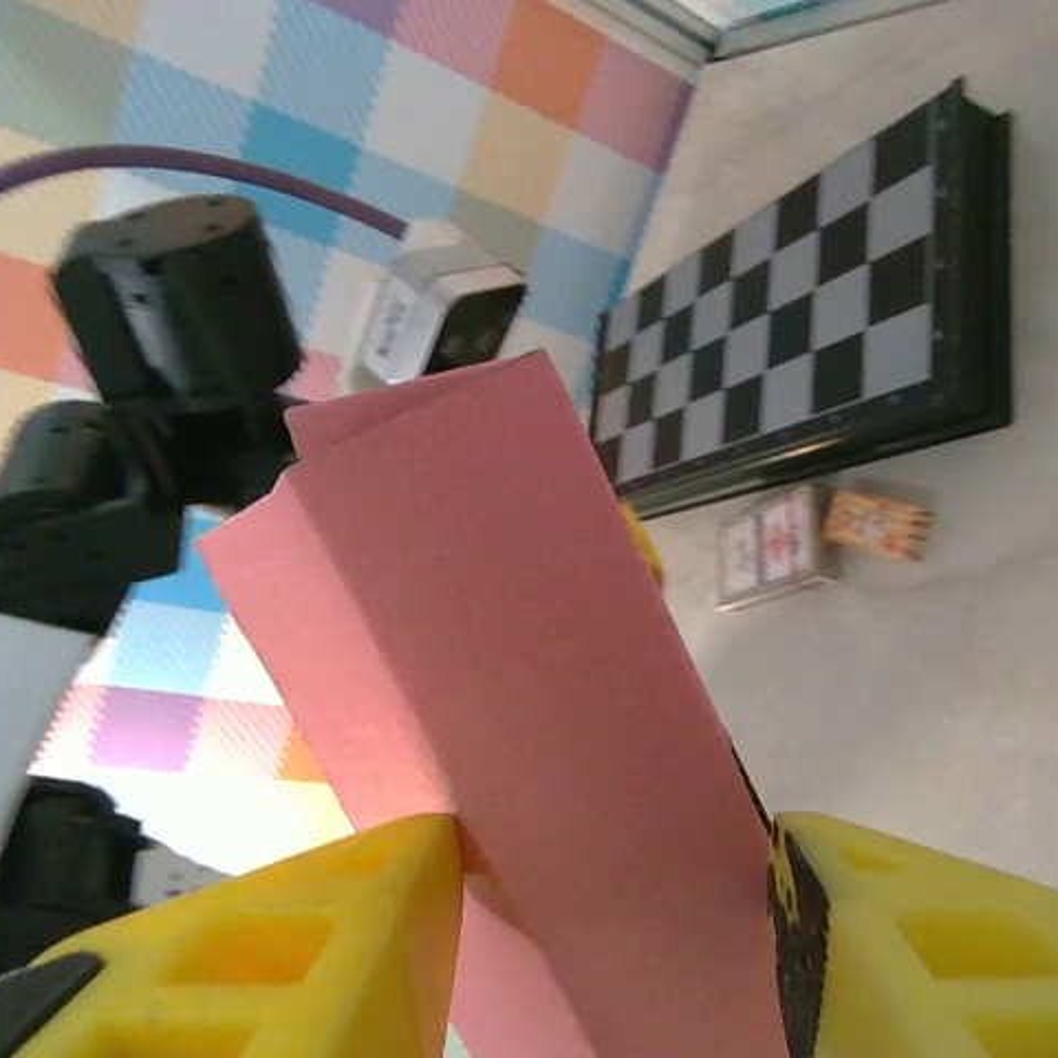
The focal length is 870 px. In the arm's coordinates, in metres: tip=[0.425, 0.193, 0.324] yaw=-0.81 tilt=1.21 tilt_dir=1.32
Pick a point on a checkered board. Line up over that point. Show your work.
Checkered board: at (836, 336)
Spot straight below the gripper: (612, 858)
Error right in the image: about -0.162 m (measured in the arm's xy plane; from this camera angle, the point appears right of the landing spot)
Error up in the image: about 0.300 m
Image right, in the arm's axes = (cos(yaw), sin(yaw)) = (cos(-0.81), sin(-0.81)) = (0.689, -0.724)
Image up, in the arm's axes = (-sin(yaw), cos(yaw)) = (0.724, 0.689)
Move = error right * image right + error up * image up = -0.162 * (0.689, -0.724) + 0.300 * (0.724, 0.689) = (0.106, 0.324) m
New position = tip + move = (0.425, 0.193) + (0.106, 0.324) = (0.531, 0.517) m
Distance to move = sqrt(0.106^2 + 0.324^2) = 0.341 m
Lined up already (within 0.02 m)? 0.341 >= 0.02, so no
